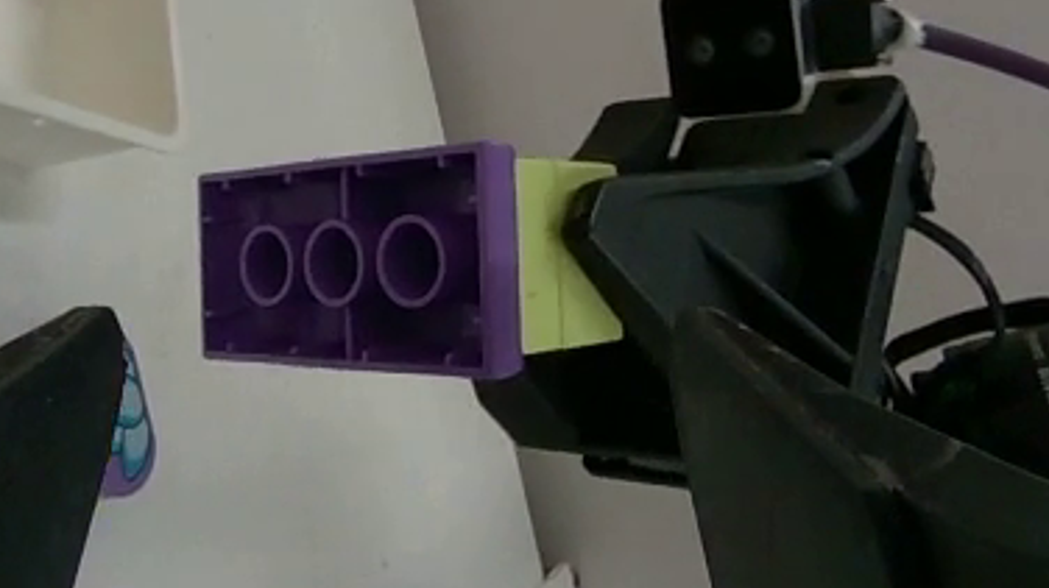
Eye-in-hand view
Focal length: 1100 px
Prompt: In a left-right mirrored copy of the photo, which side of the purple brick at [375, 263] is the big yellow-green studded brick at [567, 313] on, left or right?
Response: left

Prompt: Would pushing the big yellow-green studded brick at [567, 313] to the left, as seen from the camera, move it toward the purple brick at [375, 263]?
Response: yes

